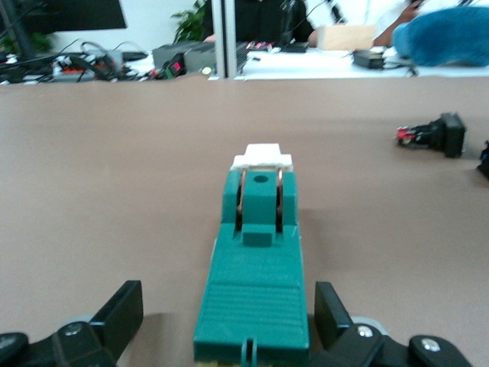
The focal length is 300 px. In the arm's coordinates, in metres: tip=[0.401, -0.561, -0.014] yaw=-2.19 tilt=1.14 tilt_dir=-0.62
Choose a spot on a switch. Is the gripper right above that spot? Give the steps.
Switch: at (257, 252)
Where the gripper would land: (228, 298)
Offset right in the image: about 0.017 m
Offset up in the image: about -0.003 m
Image right, in the arm's axes = (cos(yaw), sin(yaw)) = (cos(-2.19), sin(-2.19)) = (-0.580, -0.814)
Image up, in the arm's axes = (-sin(yaw), cos(yaw)) = (0.814, -0.580)
Move = offset right * image right + offset up * image up = 0.017 * (-0.580, -0.814) + (-0.003) * (0.814, -0.580) = (-0.012, -0.012) m
Target = tip + move = (0.401, -0.561) + (-0.012, -0.012) = (0.389, -0.573) m
Distance to move = sqrt((-0.012)^2 + (-0.012)^2) = 0.017 m
Lined up (within 0.02 m)? 0.017 < 0.02, so yes
